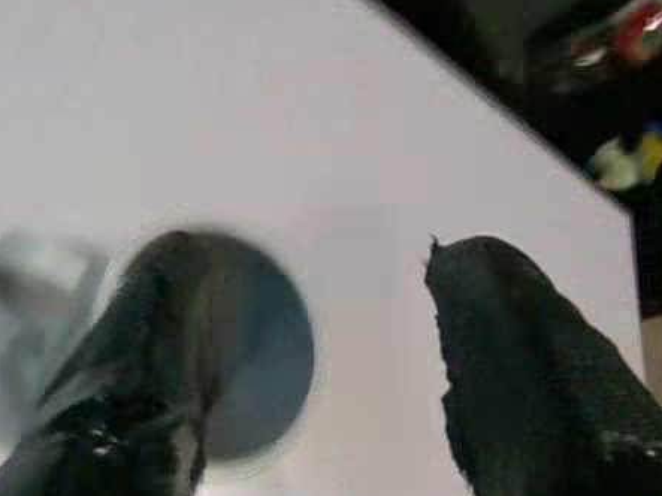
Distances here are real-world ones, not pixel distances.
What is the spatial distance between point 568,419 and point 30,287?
0.552ft

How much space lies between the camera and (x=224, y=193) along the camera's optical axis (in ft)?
0.933

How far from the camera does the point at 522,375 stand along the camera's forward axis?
2.77 inches

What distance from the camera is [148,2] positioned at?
28.4cm

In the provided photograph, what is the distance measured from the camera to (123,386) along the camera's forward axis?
6.2 centimetres

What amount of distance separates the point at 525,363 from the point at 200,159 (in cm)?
23.3

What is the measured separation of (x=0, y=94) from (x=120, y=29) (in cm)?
6.6

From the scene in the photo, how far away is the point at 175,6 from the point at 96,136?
0.086 metres

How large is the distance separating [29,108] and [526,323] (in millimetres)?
232

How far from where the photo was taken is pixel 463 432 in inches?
3.28

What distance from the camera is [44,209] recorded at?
234mm

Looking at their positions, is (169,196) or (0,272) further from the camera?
(169,196)

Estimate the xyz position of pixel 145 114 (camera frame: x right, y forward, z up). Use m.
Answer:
(-0.085, 0.270, 0.061)

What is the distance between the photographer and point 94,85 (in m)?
0.258

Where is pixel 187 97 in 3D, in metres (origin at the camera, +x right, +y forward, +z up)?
(-0.069, 0.285, 0.072)

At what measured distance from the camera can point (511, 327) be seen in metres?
0.075

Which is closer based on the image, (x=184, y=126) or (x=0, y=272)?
(x=0, y=272)

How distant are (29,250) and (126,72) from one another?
0.386 feet

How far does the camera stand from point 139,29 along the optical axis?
278mm

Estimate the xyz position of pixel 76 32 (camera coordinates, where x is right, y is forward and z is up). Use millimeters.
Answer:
(-113, 259, 96)
